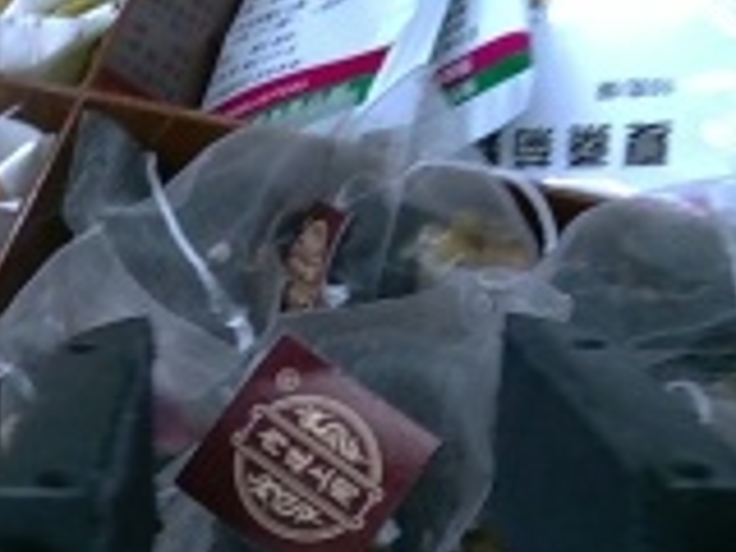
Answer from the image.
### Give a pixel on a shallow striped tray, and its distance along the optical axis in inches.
Shallow striped tray not found.

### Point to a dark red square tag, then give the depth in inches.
x=310, y=462, 4.0 inches

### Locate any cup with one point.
Not in frame.

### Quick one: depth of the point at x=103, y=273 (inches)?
5.2 inches.

